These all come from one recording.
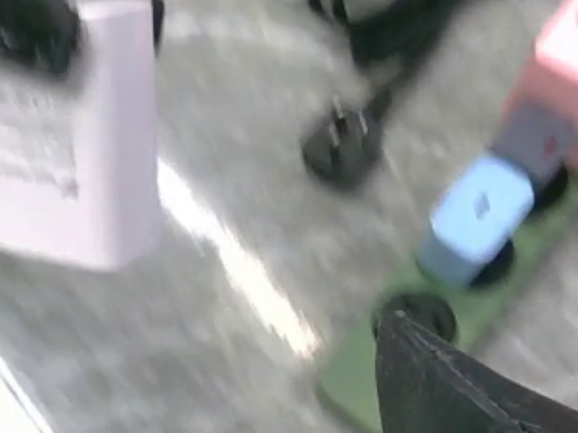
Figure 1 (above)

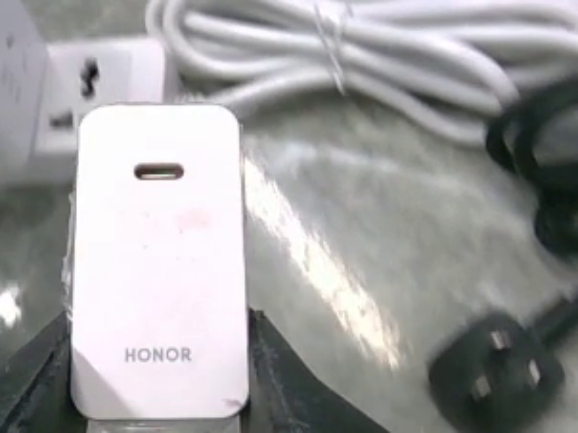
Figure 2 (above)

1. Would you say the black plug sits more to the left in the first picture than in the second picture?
yes
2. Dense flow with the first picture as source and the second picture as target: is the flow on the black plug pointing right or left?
right
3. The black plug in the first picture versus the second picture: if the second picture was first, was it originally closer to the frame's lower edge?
yes
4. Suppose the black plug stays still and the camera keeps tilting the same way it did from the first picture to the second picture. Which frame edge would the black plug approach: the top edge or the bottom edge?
the bottom edge
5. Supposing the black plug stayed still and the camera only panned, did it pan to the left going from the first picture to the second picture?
yes
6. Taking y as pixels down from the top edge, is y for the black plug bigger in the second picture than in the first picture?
yes
